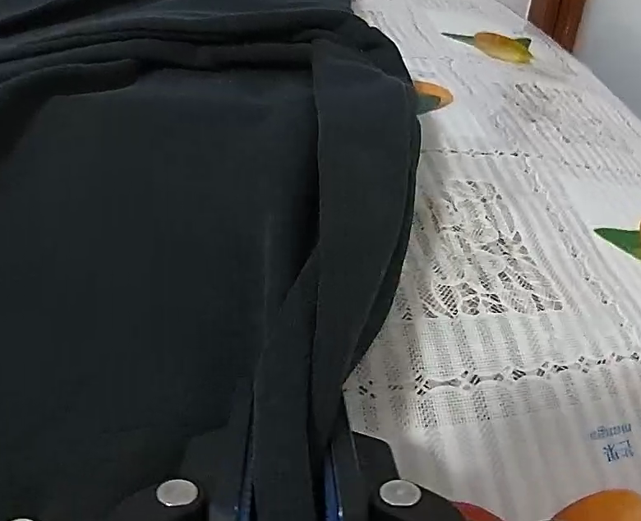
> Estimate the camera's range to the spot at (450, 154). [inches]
9.5 in
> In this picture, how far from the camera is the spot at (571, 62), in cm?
37.8 cm
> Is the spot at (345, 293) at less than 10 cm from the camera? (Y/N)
N
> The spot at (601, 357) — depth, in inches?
6.4 in
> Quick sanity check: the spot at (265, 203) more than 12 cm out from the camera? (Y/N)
Y
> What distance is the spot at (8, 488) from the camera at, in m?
0.107 m
